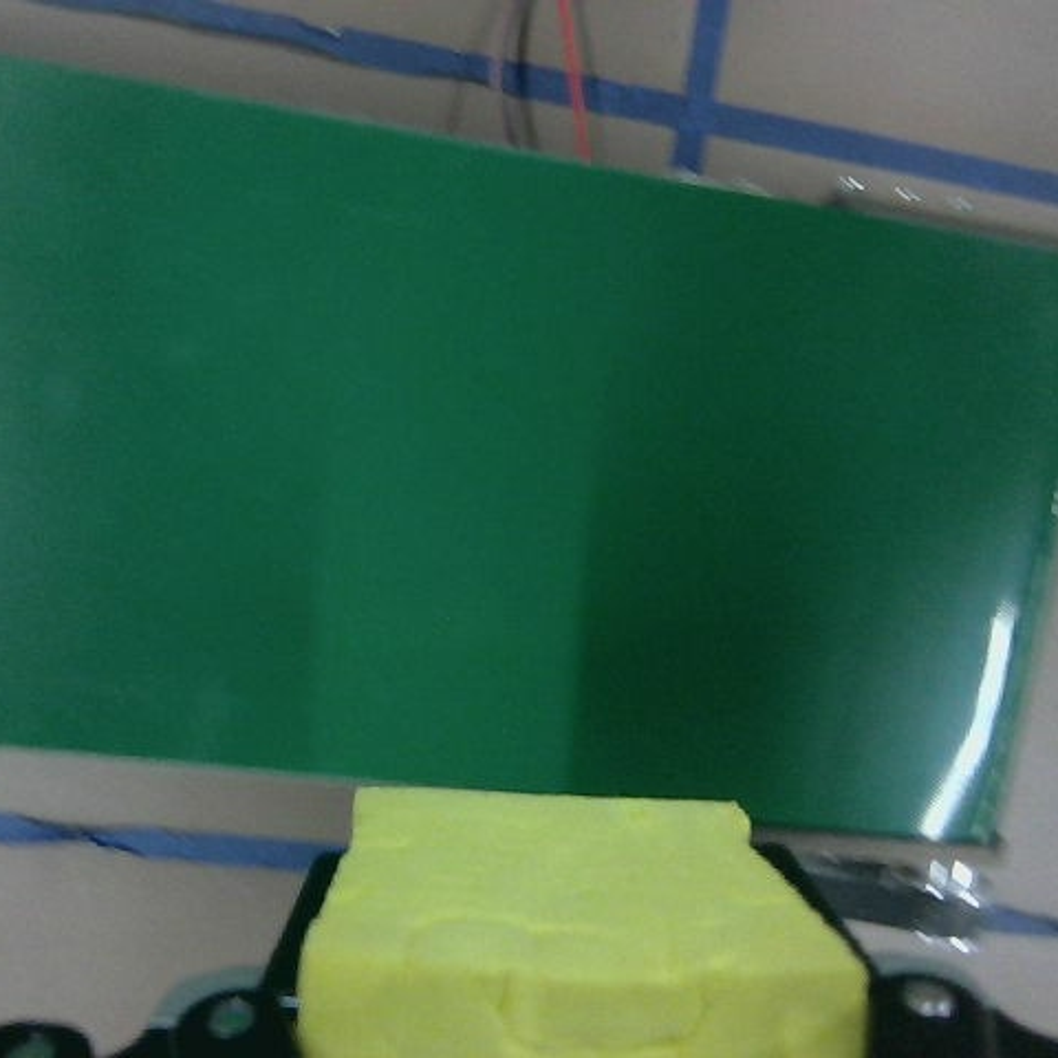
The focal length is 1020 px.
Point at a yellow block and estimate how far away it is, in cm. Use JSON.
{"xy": [494, 924], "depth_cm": 12.2}
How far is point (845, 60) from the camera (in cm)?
30.3
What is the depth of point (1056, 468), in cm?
24.9
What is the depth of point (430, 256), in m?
0.23
